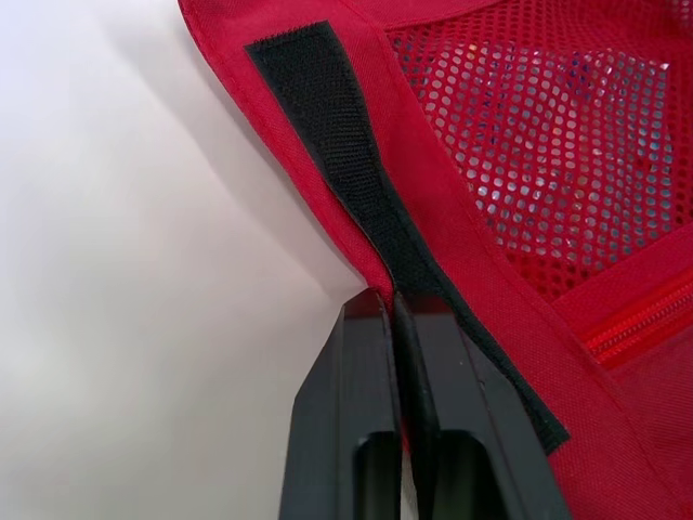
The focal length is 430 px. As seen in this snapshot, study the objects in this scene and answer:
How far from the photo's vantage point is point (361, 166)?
98 millimetres

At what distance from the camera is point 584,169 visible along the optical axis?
0.384ft

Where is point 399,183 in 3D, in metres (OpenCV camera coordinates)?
(0.013, -0.019, 0.105)

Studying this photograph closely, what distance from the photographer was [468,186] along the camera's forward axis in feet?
0.354

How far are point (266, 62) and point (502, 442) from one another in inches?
3.61

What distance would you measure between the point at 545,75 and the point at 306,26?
7.2 centimetres

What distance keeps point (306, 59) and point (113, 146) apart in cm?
5.1

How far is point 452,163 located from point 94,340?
0.092 m

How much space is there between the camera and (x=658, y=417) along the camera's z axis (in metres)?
0.097

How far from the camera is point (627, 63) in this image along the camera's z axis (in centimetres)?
13.4

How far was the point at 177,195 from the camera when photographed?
0.102 metres

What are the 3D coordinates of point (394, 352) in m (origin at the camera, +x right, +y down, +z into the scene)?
(0.009, 0.018, 0.084)

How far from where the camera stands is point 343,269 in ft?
0.346

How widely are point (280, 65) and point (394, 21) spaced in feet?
0.135

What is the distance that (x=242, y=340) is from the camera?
0.313 ft

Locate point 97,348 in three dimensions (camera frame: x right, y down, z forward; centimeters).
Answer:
(-5.2, 1.8, 8.9)

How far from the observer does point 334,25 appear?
11.1cm

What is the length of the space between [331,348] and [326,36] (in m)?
0.076
